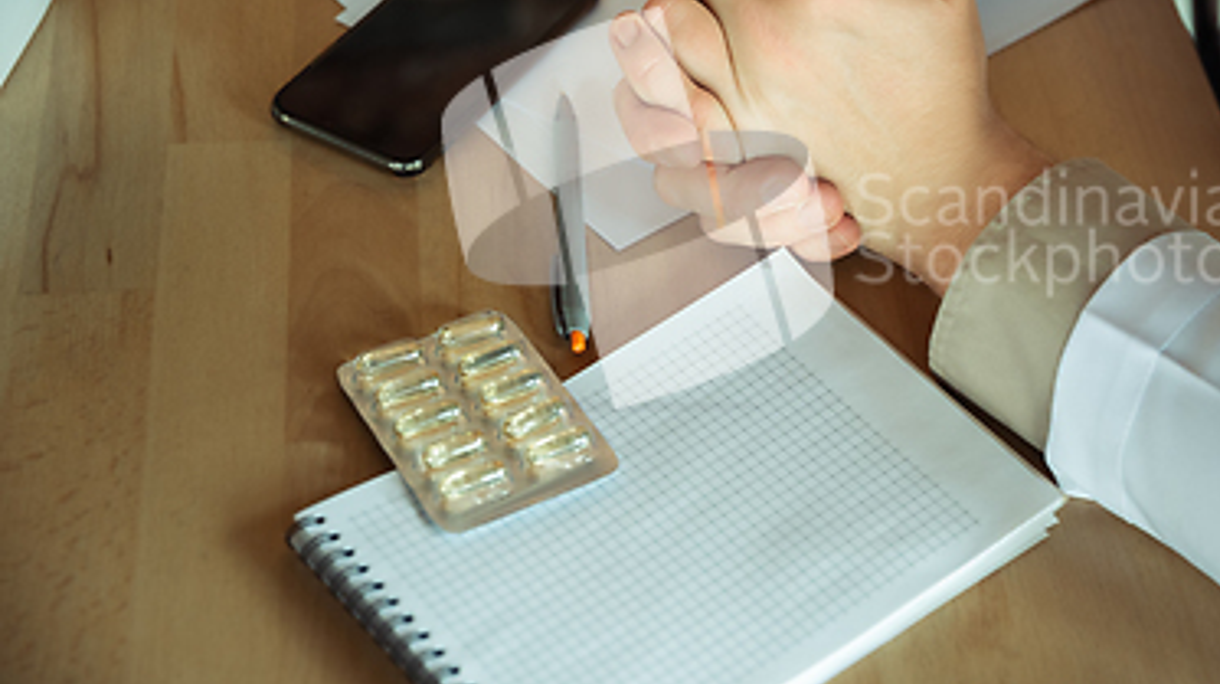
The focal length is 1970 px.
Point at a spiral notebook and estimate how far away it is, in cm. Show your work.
Pixel: (698, 535)
Opposite edges: (377, 639), (986, 436)
Size in the image = √((986 - 377)² + (639 - 436)²) = 642 px
Physical size ≈ 19.0 cm
Depth = focal length · physical size / size in the image = 1970 · 19.0 / 642 = 58.3 cm
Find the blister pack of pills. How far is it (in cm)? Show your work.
Pixel: (475, 420)
Opposite edges: (348, 361), (600, 476)
Size in the image = √((600 - 348)² + (476 - 361)²) = 277 px
Physical size ≈ 8.4 cm
Depth = focal length · physical size / size in the image = 1970 · 8.4 / 277 = 59.7 cm
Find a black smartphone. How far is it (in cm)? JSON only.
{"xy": [433, 47], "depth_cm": 71.0}
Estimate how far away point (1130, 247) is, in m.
0.629
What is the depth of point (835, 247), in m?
0.676
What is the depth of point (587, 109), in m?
0.703
